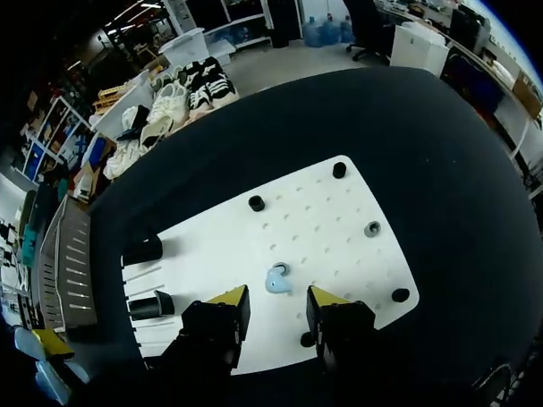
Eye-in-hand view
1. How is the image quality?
The image is somewhat low in resolution, with wide-angle distortion and dark edges.
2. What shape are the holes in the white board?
Round
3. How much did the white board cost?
Can't tell from the photo.
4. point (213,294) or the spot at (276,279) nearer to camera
spot at (276,279)
